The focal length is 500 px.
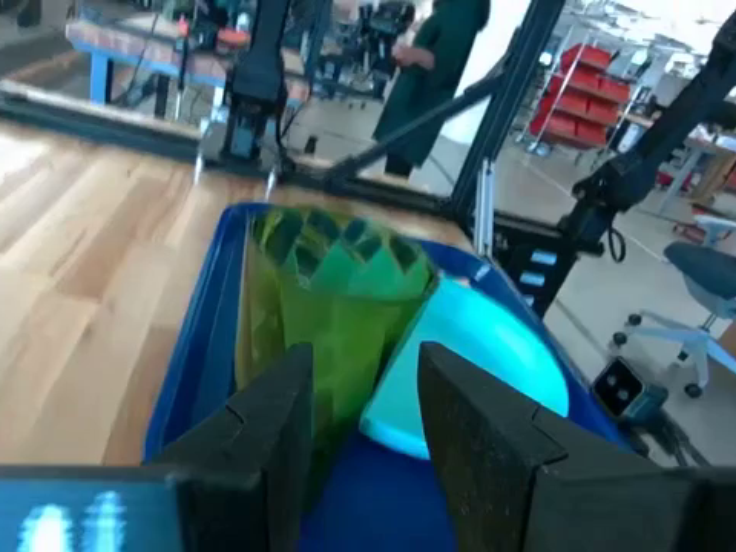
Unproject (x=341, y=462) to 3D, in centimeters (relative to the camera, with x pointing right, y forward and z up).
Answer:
(-1.8, 32.6, -12.3)

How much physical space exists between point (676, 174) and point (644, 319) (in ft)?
9.516

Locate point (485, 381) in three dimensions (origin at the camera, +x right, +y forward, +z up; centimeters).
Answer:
(2.0, 8.7, -1.8)

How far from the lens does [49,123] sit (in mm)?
662

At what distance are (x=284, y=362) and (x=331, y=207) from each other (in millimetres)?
659

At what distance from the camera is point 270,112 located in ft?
2.337

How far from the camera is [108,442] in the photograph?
284 mm

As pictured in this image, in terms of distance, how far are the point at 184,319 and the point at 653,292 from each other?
4008 mm

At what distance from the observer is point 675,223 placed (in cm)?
524.6

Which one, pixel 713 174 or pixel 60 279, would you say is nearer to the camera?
pixel 60 279

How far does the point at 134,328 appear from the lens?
1.232 feet

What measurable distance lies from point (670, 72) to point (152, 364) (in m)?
6.242

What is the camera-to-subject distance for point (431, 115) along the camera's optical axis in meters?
0.758

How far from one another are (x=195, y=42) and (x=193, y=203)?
1.346 m

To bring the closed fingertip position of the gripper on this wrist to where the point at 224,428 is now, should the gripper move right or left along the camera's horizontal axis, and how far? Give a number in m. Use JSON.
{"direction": "left", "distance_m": 0.020}

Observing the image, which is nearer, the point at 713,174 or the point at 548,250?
the point at 548,250

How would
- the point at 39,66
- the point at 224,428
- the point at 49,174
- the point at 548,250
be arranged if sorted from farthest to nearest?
1. the point at 39,66
2. the point at 548,250
3. the point at 49,174
4. the point at 224,428

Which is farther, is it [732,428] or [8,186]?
[732,428]

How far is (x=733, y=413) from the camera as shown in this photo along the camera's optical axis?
2.624 meters

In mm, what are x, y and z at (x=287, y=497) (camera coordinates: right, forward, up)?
(-12, 72, -33)

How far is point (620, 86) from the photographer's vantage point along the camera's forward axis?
18.001 feet

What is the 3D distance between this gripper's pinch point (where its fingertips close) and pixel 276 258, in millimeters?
121

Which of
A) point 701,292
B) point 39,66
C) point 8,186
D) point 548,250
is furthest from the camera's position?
point 39,66

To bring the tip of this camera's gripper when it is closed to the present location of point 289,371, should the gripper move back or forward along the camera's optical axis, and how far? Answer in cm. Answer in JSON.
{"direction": "back", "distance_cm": 2.3}

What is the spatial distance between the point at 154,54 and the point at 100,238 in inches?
54.09

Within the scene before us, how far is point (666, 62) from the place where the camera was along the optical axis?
205.65 inches

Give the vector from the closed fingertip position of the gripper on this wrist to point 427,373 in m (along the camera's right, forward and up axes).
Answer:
(0.011, -0.010, 0.001)
